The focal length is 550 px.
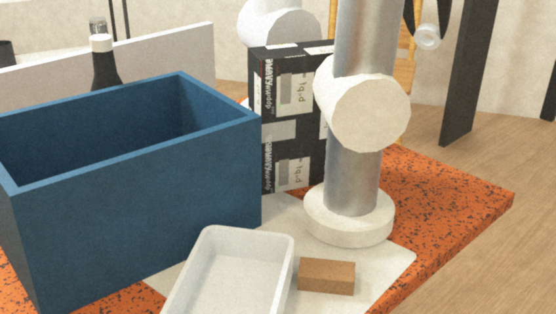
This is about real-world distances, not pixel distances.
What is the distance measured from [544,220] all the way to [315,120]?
71.42 inches

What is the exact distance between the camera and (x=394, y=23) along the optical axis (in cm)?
61.1

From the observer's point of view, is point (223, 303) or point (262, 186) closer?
point (223, 303)

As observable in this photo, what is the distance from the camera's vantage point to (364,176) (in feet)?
2.301

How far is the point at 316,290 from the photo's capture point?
65.3cm

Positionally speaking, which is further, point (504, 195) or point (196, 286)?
point (504, 195)

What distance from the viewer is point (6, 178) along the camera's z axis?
54.9 centimetres

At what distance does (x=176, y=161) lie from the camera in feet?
2.064

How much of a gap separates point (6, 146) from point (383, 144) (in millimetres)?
471

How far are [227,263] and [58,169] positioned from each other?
10.62 inches

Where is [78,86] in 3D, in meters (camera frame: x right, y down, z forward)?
(-0.398, -0.141, 1.094)

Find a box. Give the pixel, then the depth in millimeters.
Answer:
(326, 276), 646 millimeters

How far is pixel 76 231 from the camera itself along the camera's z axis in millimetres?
583

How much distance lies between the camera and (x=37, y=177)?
0.733m

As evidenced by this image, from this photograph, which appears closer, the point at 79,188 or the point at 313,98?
the point at 79,188

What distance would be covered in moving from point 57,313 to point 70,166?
0.727 feet

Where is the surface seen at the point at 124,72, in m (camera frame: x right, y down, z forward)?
(-0.324, -0.179, 1.156)

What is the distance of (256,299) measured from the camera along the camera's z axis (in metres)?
0.640
